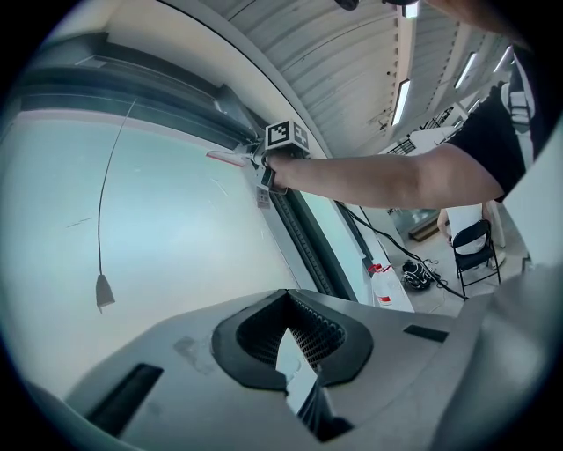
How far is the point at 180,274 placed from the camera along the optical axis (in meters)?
0.179

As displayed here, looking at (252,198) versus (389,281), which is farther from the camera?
(389,281)

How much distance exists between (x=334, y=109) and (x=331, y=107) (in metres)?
0.095

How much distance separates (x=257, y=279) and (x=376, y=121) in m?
3.506

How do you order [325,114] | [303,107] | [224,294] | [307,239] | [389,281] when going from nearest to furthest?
[224,294], [307,239], [389,281], [303,107], [325,114]

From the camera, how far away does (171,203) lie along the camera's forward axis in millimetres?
219

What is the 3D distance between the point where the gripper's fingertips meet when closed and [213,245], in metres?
0.214

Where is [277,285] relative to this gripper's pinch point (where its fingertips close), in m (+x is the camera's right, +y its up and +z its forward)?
(-0.026, -0.112, 0.225)

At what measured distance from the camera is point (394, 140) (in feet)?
9.377

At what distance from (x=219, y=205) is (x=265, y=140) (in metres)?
0.194

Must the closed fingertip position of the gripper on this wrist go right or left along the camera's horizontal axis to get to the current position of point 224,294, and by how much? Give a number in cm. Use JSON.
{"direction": "left", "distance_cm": 12.0}

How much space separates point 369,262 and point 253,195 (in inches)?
78.67

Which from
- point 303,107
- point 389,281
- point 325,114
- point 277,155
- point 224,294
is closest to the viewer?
point 224,294

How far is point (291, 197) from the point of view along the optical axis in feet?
1.449

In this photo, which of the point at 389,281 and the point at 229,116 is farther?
the point at 389,281

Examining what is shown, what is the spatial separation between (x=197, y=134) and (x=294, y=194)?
396 millimetres

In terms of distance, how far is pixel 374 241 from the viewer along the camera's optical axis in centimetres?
256.0

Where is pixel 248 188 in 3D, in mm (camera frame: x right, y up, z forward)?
(-129, 126, 461)

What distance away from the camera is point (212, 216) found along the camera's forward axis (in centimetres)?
28.9

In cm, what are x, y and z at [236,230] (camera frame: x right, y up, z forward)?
(-12.2, -1.6, 32.5)

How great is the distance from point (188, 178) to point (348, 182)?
14.33 inches

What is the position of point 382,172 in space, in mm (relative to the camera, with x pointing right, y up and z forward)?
(178, 94, 201)

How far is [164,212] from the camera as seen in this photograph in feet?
0.662

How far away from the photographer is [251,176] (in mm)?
463

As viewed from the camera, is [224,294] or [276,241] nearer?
[224,294]

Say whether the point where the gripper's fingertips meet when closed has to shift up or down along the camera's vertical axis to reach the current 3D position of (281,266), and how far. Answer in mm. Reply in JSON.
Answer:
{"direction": "down", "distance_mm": 74}

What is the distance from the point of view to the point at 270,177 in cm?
30.0
